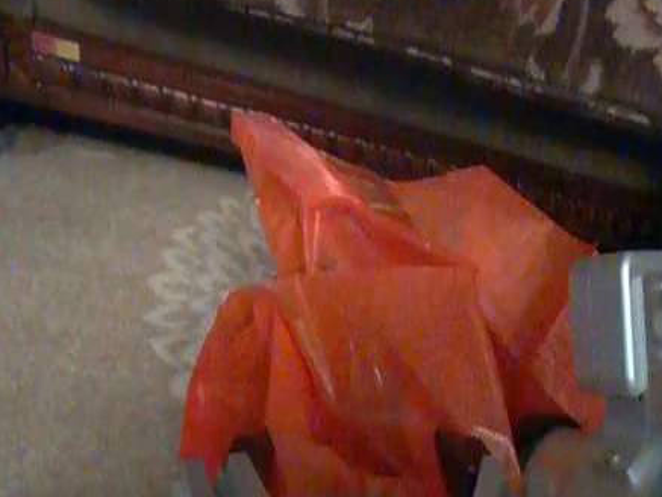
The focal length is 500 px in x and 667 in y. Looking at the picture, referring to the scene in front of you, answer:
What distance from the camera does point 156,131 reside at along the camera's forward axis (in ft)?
2.319

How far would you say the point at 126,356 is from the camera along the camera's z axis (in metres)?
0.571

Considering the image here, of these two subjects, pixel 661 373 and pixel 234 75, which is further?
pixel 234 75

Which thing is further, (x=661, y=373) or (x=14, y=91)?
(x=14, y=91)

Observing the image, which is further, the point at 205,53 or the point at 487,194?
the point at 205,53

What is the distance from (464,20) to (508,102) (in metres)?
0.200

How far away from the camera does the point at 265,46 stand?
682 millimetres

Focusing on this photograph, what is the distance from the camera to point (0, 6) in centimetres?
61.9

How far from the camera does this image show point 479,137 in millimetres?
783

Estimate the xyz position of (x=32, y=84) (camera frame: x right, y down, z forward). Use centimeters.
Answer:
(-39.6, -16.3, 66.1)

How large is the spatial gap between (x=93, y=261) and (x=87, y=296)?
0.049 meters

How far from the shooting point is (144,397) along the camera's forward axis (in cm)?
54.7

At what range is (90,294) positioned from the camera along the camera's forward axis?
0.611 meters

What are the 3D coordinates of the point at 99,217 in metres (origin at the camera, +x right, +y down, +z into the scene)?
(-0.324, -0.032, 0.691)

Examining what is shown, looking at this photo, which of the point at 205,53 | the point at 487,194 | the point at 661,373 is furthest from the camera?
the point at 205,53

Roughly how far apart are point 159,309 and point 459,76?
0.442m

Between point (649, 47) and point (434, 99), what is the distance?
27.7 centimetres

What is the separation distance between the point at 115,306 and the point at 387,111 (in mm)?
431

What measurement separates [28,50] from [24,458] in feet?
1.293

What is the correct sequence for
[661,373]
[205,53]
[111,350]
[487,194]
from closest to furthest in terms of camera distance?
1. [661,373]
2. [487,194]
3. [111,350]
4. [205,53]

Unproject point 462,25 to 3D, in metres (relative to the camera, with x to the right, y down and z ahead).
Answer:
(0.157, -0.200, 0.600)

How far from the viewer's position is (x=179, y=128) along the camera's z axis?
71.2 cm

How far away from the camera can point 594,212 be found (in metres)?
0.858
